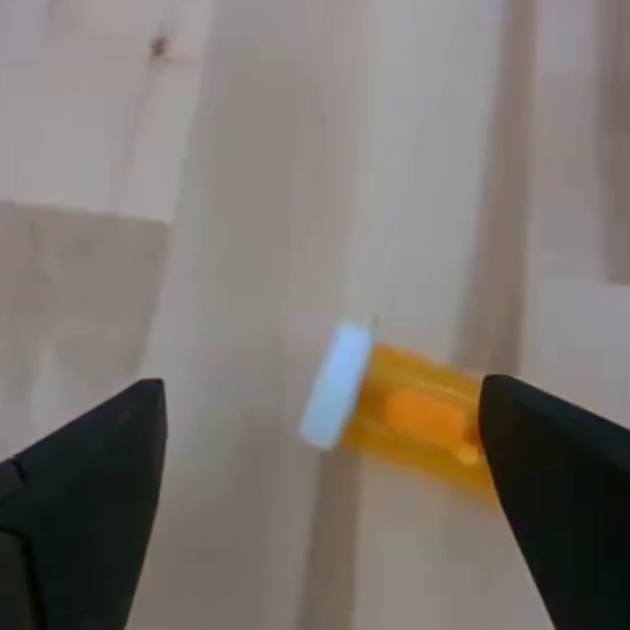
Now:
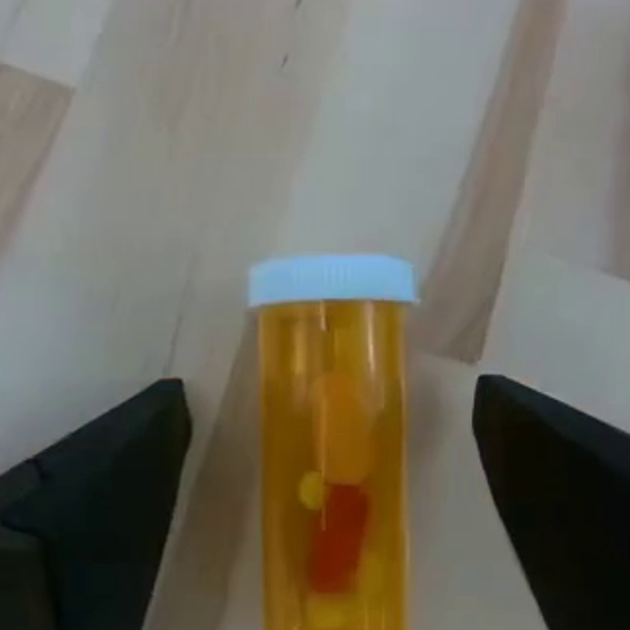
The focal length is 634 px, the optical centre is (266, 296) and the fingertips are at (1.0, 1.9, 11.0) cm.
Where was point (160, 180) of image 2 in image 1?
[236, 279]
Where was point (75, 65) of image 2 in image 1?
[168, 204]
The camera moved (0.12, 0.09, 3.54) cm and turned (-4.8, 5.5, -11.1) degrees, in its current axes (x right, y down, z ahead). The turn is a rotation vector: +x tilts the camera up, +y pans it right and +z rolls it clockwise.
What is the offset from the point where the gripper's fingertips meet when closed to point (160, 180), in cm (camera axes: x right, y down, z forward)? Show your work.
Match in image 1: (236, 279)
Lens distortion: small
Without the rotation = (236, 279) rotated by (4.8, -5.5, 11.1) degrees = (184, 214)
Disparity in y = 214 - 180 = 34 px
Pixels from centre = 214 - 296 = -82 px
Depth = (focal length × move down - pixels from centre × move ahead) / disparity = (634 × 0.09 - (-82) × 3.54) / 34 = (57.06 - (-290.28)) / 34 = 347.34 / 34 = 10.2 cm
Right of the camera = (x - centre x) × depth / focal length = (160 - 266) × 10.2 / 634 = -1.7 cm
Down from the camera = (y - centre y) × depth / focal length = (180 - 296) × 10.2 / 634 = -1.9 cm
Offset = (right, down, depth) - fingertips = (-1.7, -1.9, 10.2) - (1.0, 1.9, 11.0) = (-2.7, -3.8, -0.8) cm
Would the fingertips close on that exact spot? no
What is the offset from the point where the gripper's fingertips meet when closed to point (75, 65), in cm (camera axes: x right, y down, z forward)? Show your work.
Match in image 1: (168, 204)
Lens distortion: small
Without the rotation = (168, 204) rotated by (4.8, -5.5, 11.1) degrees = (128, 123)
Disparity in y = 123 - 65 = 58 px
Pixels from centre = 123 - 296 = -173 px
Depth = (focal length × move down - pixels from centre × move ahead) / disparity = (634 × 0.09 - (-173) × 3.54) / 58 = (57.06 - (-612.42)) / 58 = 669.48 / 58 = 11.5 cm
Right of the camera = (x - centre x) × depth / focal length = (75 - 266) × 11.5 / 634 = -3.5 cm
Down from the camera = (y - centre y) × depth / focal length = (65 - 296) × 11.5 / 634 = -4.2 cm
Offset = (right, down, depth) - fingertips = (-3.5, -4.2, 11.5) - (1.0, 1.9, 11.0) = (-4.5, -6.1, 0.5) cm
Would the fingertips close on that exact spot? no
